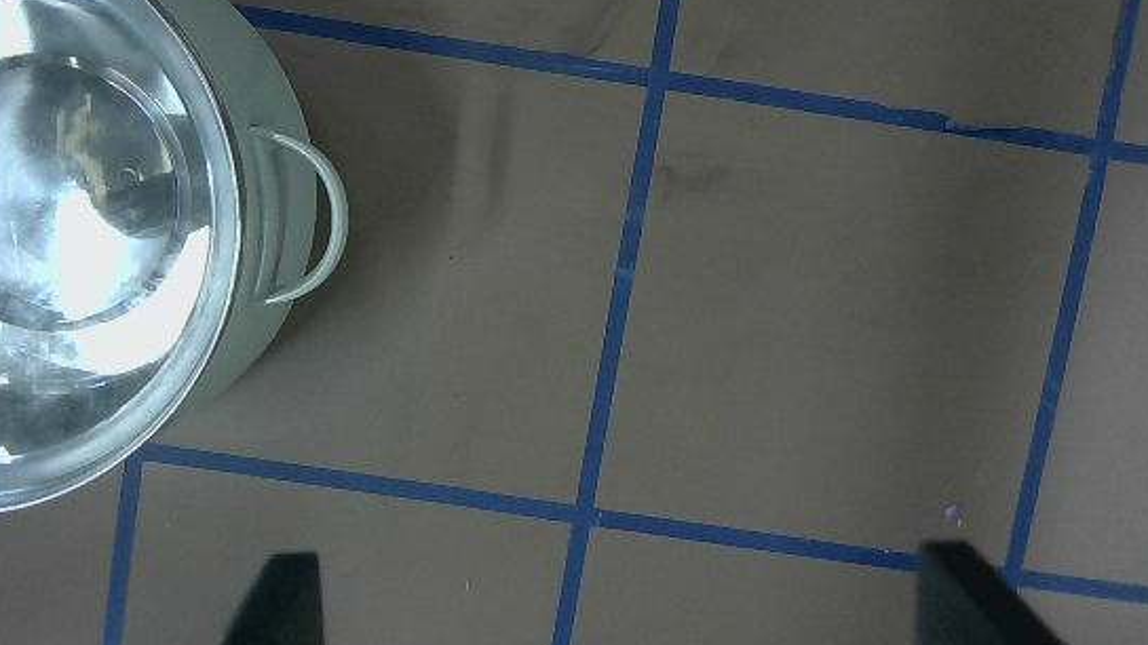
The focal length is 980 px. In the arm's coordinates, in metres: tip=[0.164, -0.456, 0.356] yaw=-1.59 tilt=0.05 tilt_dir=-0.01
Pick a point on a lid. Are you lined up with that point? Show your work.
Lid: pixel (51, 228)
Spot straight below the gripper: (564, 286)
Error right in the picture ≈ -0.234 m
Error up in the picture ≈ 0.040 m
Picture right, in the arm's axes = (cos(yaw), sin(yaw)) = (cos(-1.59), sin(-1.59)) = (-0.019, -1.000)
Picture up, in the arm's axes = (-sin(yaw), cos(yaw)) = (1.000, -0.019)
Move = error right · picture right + error up · picture up = -0.234 · (-0.019, -1.000) + 0.040 · (1.000, -0.019) = (0.044, 0.233) m
Target = tip + move = (0.164, -0.456) + (0.044, 0.233) = (0.208, -0.223) m
Distance to move = √(0.044² + 0.233²) = 0.237 m
Lined up (within 0.02 m)? 0.237 ≥ 0.02, so no
